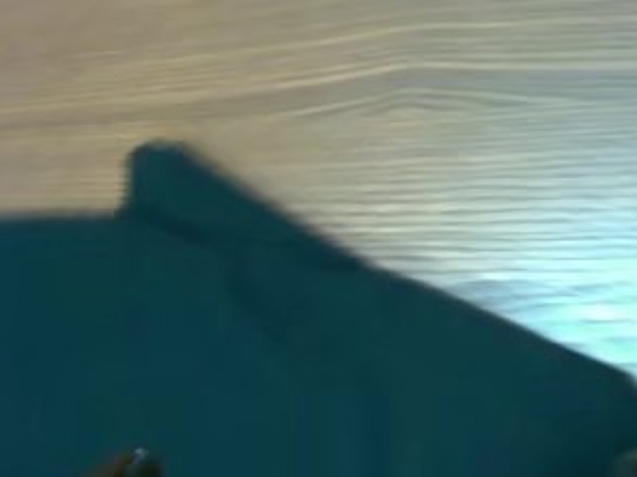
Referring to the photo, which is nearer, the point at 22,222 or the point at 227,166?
the point at 227,166

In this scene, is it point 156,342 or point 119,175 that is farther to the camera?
point 119,175

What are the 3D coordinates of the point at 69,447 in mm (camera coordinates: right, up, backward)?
(-117, -100, -345)

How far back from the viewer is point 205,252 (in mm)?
345

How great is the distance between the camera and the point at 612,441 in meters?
0.253

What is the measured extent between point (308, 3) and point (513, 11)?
0.106m

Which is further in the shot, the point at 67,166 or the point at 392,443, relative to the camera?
the point at 67,166

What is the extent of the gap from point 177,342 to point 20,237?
11.9 centimetres

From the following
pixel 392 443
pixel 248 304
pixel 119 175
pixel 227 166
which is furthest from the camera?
pixel 119 175

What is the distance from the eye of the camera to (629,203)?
0.276m

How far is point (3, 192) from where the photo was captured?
0.407 meters

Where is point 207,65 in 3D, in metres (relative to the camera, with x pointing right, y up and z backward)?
(-0.057, 0.092, -0.375)

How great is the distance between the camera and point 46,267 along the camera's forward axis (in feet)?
1.244

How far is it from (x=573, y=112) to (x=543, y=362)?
108 mm

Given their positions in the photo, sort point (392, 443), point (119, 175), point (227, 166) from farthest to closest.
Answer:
point (119, 175) > point (227, 166) > point (392, 443)

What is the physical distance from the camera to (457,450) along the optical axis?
0.275 meters

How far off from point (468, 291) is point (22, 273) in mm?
237

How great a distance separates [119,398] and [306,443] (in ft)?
0.324

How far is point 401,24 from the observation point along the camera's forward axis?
33.6cm

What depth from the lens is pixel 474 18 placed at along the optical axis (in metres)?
0.322

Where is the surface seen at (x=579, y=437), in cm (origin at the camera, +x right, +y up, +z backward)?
(10.0, -7.6, -25.8)

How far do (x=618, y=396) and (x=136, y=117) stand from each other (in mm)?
277

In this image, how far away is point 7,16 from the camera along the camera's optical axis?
442 mm
